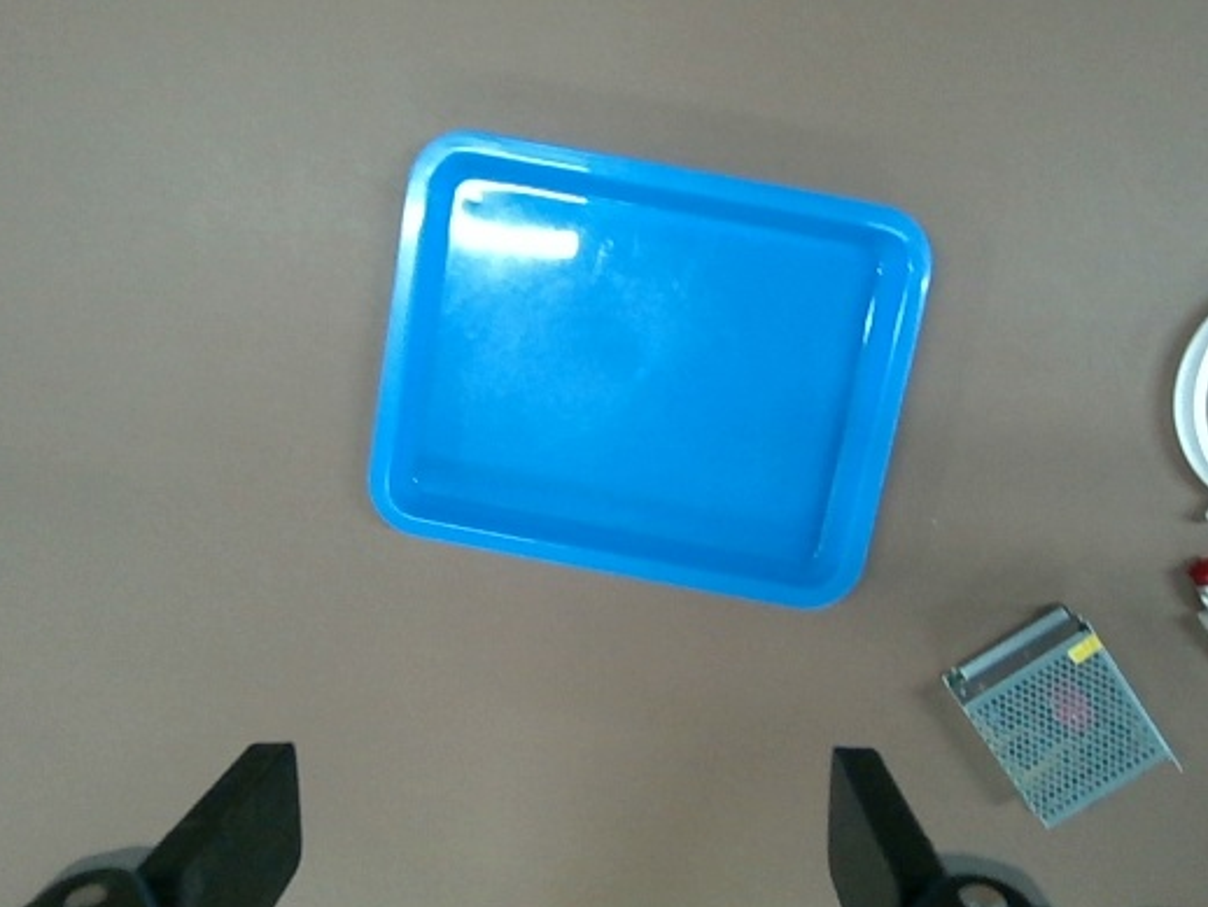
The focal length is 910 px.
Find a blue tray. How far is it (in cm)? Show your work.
Position in the image: (647, 362)
Opposite edges: (390, 324), (897, 416)
Size in pixels = sqrt((897 - 390)**2 + (416 - 324)**2) = 515 px
Physical size ~ 33.3 cm
Depth = focal length * physical size / size in pixels = 910 * 33.3 / 515 = 58.8 cm
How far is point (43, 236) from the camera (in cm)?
60.8
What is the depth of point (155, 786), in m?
0.672
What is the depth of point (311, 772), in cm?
66.6
